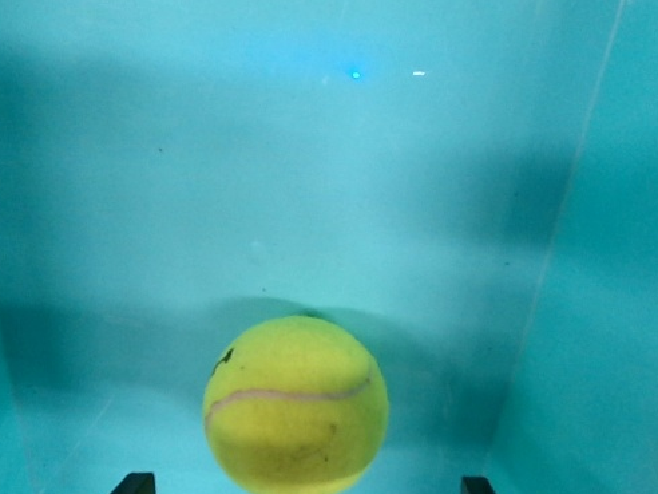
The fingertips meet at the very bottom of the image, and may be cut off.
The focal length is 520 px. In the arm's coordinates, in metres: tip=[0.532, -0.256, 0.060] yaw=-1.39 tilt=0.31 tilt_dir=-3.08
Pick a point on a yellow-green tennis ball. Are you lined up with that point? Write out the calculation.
Yellow-green tennis ball: at (294, 396)
Going straight down, the gripper lands at: (315, 467)
Gap right in the picture ≈ -0.007 m
Gap up in the picture ≈ 0.024 m
Picture right, in the arm's axes = (cos(yaw), sin(yaw)) = (cos(-1.39), sin(-1.39)) = (0.180, -0.984)
Picture up, in the arm's axes = (-sin(yaw), cos(yaw)) = (0.984, 0.180)
Move = gap right * picture right + gap up * picture up = -0.007 * (0.180, -0.984) + 0.024 * (0.984, 0.180) = (0.022, 0.011) m
New position = tip + move = (0.532, -0.256) + (0.022, 0.011) = (0.554, -0.245) m
Distance to move = sqrt(0.022^2 + 0.011^2) = 0.025 m
Lined up (within 0.02 m)? 0.025 >= 0.02, so no
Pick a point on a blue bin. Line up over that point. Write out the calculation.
Blue bin: at (506, 176)
Going straight down, the gripper lands at: (315, 467)
Gap right in the picture ≈ 0.065 m
Gap up in the picture ≈ 0.087 m
Picture right, in the arm's axes = (cos(yaw), sin(yaw)) = (cos(-1.39), sin(-1.39)) = (0.180, -0.984)
Picture up, in the arm's axes = (-sin(yaw), cos(yaw)) = (0.984, 0.180)
Move = gap right * picture right + gap up * picture up = 0.065 * (0.180, -0.984) + 0.087 * (0.984, 0.180) = (0.097, -0.048) m
New position = tip + move = (0.532, -0.256) + (0.097, -0.048) = (0.629, -0.304) m
Distance to move = sqrt(0.097^2 + (-0.048)^2) = 0.108 m
Lined up to begin with (within 0.02 m)? 0.108 >= 0.02, so no
